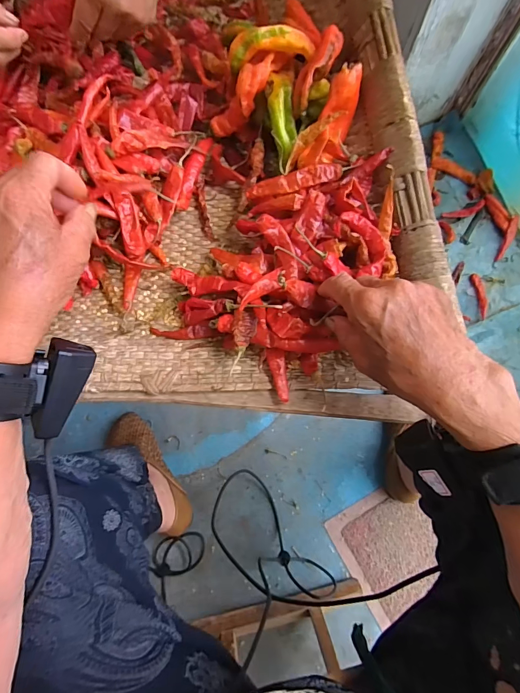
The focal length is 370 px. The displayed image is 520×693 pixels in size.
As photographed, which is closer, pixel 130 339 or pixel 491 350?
pixel 130 339

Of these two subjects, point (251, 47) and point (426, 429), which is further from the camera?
point (251, 47)

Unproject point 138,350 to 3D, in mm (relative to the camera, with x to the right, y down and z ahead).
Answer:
(-115, 4, 351)

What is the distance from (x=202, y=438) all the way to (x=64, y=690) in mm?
470

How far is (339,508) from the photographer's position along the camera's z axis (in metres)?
0.695

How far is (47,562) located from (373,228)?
370mm

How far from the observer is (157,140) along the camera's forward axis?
373 millimetres

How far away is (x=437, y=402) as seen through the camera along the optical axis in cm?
23.4

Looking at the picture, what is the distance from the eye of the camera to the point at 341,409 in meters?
0.335

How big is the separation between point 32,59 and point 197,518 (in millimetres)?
716

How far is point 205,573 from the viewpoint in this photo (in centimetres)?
66.4

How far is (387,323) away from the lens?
25.0 cm

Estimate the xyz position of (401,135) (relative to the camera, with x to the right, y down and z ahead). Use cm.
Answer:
(13.3, -19.8, 34.9)

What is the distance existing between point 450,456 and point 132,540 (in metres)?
0.291

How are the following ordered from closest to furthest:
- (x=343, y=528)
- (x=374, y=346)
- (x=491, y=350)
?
(x=374, y=346)
(x=343, y=528)
(x=491, y=350)

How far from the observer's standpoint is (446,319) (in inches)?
10.21

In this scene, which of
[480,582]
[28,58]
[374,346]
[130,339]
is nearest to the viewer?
[374,346]

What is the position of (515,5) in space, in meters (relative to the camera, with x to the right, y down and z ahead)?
(0.469, -0.628, 0.684)

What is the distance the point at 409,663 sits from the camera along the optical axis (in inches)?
12.74

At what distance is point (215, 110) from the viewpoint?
41.0cm

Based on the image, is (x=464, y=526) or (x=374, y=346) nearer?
(x=374, y=346)

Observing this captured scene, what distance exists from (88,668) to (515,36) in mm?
1137

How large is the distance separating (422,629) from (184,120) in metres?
0.542
